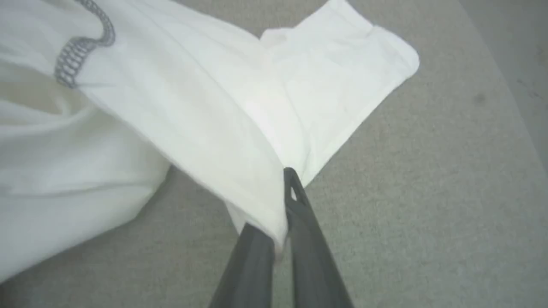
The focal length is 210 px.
Q1. whether the spot at pixel (430, 283) is farther from the viewer than the spot at pixel (363, 67)
Reply YES or NO.
A1. NO.

Q2. How far from the camera would you say the spot at pixel (469, 69) is?
A2. About 20.6 cm.

Q3. In terms of distance from the camera, by what margin does the spot at pixel (405, 14) exceed the spot at pixel (174, 279)?
A3. About 9.8 cm.

Q4. Work out how far the spot at pixel (452, 233) is from the camera's viewpoint.
A4. About 15.6 cm.

Q5. How far away does the spot at pixel (465, 174) sit from the point where this was shot?
A5. About 17.1 cm.

Q6. Roughly how far is the spot at pixel (452, 233) from the spot at pixel (465, 174) in the actual scene?
A6. About 5.1 cm.

